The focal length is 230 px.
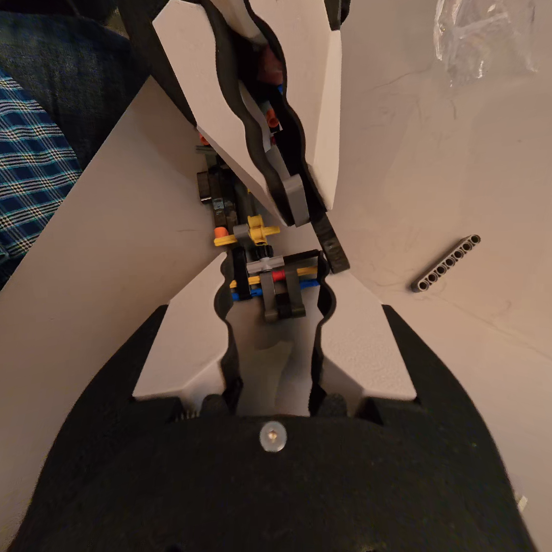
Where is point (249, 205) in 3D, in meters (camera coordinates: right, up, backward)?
(-0.018, 0.047, -0.156)

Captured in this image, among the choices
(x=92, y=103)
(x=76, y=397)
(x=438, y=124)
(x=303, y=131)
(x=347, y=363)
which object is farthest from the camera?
(x=92, y=103)

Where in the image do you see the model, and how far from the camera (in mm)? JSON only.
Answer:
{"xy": [268, 277], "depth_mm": 144}

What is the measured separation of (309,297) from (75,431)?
0.406ft

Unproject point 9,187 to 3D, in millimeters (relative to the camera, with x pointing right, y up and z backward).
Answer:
(-211, 70, -184)

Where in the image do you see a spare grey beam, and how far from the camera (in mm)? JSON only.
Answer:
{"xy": [446, 262], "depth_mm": 154}

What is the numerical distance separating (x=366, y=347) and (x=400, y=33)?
0.265 metres

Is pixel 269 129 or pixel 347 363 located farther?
pixel 269 129

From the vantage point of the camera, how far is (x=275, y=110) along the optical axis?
149 mm

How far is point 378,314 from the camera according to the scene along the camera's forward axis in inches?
3.41

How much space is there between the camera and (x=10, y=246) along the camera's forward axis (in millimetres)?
183

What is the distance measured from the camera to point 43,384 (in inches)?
5.69

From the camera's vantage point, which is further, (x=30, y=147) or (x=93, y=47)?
(x=93, y=47)

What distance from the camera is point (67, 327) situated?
0.151 metres

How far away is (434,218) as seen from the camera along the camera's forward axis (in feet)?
0.537

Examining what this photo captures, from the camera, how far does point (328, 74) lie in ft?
0.290

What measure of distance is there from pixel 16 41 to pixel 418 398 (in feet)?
1.263

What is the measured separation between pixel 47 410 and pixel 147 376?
140 millimetres

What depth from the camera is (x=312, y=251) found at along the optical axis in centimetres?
14.8
